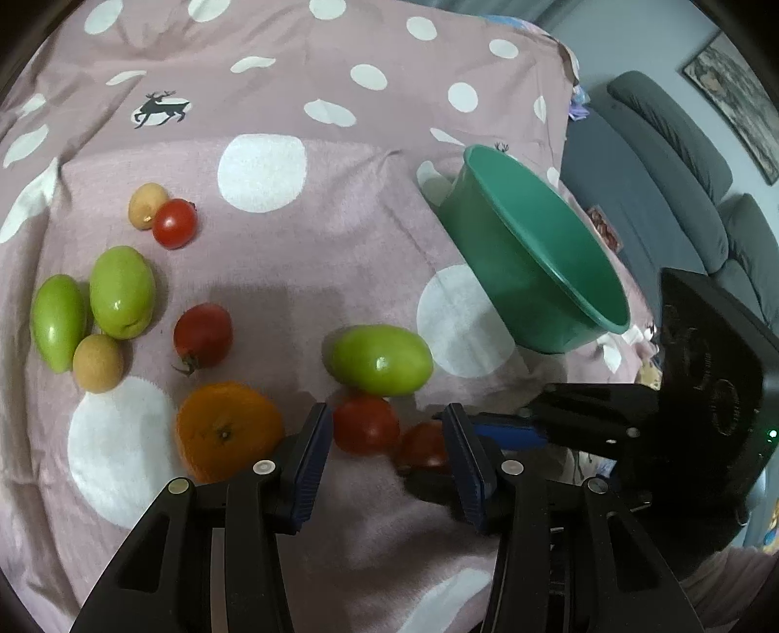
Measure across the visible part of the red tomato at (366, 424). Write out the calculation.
Physical size: about 2.8 cm
Edge pixels: (365, 394), (368, 456)
Size in the image = sqrt((368 - 365)^2 + (456 - 394)^2) = 62 px
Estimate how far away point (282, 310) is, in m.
0.154
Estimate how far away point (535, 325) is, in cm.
18.7
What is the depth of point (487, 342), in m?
0.176
